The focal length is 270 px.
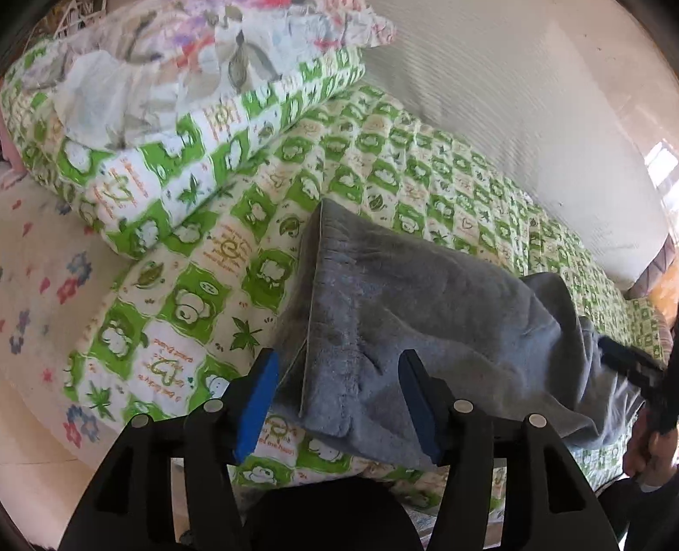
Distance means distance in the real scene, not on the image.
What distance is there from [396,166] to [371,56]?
30.9 cm

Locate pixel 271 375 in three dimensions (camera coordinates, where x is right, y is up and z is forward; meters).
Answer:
(-0.027, -0.040, 0.099)

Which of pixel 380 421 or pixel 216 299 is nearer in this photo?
pixel 380 421

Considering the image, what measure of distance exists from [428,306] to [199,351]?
16.8 centimetres

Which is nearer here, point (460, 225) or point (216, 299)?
point (216, 299)

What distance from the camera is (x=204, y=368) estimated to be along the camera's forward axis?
0.16m

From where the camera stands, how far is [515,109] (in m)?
0.38

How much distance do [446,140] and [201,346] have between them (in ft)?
1.55

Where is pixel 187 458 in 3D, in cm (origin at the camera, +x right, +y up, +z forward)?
(-3.9, -4.6, 4.8)

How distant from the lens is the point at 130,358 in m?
0.15

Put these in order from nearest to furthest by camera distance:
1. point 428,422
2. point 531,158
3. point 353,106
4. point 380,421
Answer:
point 428,422 → point 380,421 → point 353,106 → point 531,158

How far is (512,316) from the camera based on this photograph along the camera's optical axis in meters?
0.20

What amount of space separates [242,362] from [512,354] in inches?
8.74

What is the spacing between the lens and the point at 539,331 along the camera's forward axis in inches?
8.26

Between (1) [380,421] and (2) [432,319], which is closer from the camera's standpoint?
(1) [380,421]

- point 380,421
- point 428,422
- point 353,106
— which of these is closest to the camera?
point 428,422

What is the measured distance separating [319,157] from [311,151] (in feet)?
0.04

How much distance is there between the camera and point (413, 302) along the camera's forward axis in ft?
0.60

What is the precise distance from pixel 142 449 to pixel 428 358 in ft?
0.54

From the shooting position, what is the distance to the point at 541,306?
21.8 centimetres

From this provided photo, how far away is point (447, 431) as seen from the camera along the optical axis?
0.07 metres

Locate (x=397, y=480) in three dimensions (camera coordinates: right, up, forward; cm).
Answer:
(5.0, -17.3, 17.4)

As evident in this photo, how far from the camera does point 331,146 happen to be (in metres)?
0.29
